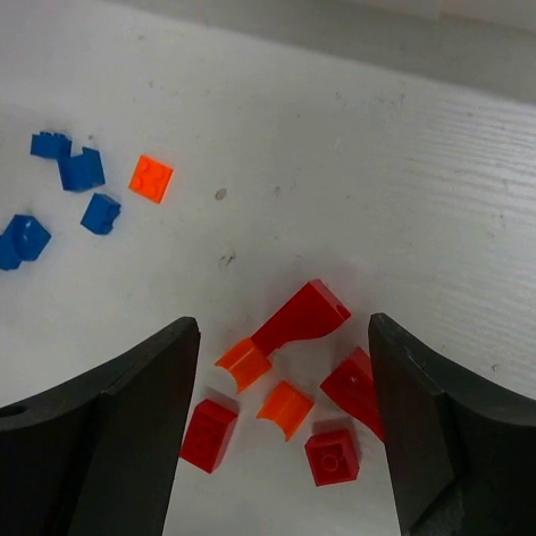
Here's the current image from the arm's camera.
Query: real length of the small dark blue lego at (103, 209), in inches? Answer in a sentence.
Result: Physically, the small dark blue lego at (103, 209) is about 0.7in in length.
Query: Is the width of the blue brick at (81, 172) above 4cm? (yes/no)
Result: no
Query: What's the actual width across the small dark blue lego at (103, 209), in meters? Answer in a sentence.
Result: The estimated width of the small dark blue lego at (103, 209) is 0.012m.
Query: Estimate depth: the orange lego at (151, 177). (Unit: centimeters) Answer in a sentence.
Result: From the viewpoint of this photo, the orange lego at (151, 177) is 19.2cm away.
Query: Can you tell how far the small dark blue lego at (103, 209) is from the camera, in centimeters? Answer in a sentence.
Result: Relative to the camera, the small dark blue lego at (103, 209) sits at a depth of 19.4cm.
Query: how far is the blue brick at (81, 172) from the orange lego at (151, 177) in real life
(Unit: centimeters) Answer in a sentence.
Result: The real-world distance between the orange lego at (151, 177) and the blue brick at (81, 172) is approximately 3.4cm.
